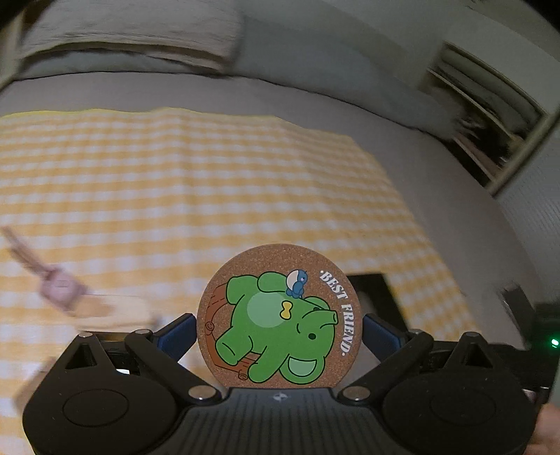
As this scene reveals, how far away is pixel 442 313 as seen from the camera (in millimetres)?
398

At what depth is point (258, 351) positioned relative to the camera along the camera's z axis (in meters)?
0.12

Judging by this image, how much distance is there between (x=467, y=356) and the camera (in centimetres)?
7.3

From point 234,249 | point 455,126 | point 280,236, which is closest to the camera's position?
point 234,249

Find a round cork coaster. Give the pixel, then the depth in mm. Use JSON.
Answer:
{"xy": [278, 315], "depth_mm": 132}

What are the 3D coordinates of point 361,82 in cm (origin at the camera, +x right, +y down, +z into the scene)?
(34.8, -73.5, 88.7)

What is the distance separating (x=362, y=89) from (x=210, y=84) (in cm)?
64.8

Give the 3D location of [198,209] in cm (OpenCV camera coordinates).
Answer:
(-11.1, -6.5, 34.4)

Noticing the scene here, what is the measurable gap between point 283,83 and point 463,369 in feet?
3.22

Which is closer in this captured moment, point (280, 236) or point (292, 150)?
point (280, 236)

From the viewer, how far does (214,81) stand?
641 millimetres

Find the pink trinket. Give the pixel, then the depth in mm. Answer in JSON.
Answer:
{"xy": [59, 288], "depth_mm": 195}

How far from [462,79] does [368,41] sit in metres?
0.60

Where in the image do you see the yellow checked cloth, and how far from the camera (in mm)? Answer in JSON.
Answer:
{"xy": [209, 195], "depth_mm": 365}

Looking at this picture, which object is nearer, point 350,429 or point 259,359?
point 350,429

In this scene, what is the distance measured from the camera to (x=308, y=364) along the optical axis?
123 mm

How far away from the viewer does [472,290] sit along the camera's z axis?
47.6 cm

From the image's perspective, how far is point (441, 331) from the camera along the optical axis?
1.224ft

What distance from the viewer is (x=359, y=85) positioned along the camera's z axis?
0.89m

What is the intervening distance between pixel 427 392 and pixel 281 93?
0.89m

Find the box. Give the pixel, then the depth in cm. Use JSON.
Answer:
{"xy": [370, 290], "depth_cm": 30.7}
